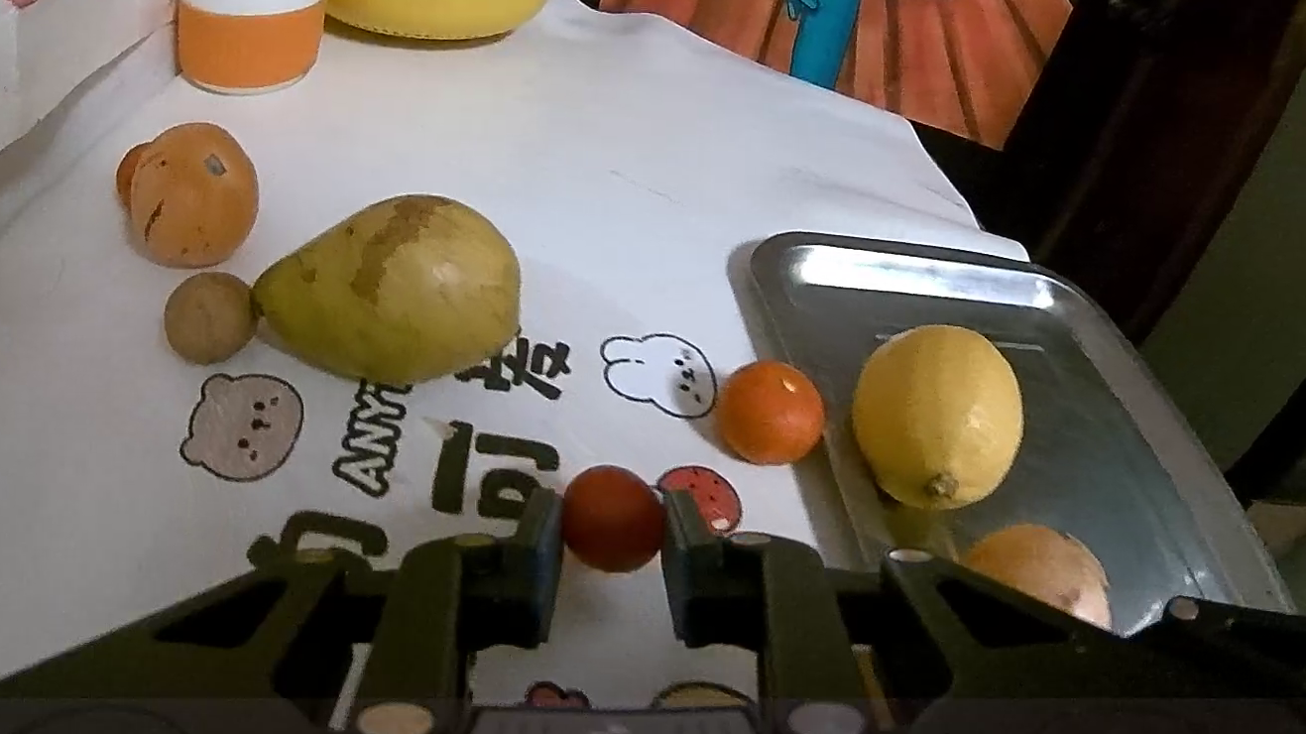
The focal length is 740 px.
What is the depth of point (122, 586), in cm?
13.3
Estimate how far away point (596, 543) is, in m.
0.149
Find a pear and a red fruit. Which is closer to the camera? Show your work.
Pear: pixel (403, 294), depth ≈ 17.7 cm
Red fruit: pixel (612, 518), depth ≈ 14.9 cm
Comparison: 14.9 < 17.7
Closer: red fruit
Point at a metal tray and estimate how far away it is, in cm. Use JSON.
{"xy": [1113, 468], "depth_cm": 25.4}
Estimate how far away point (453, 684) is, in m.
0.069
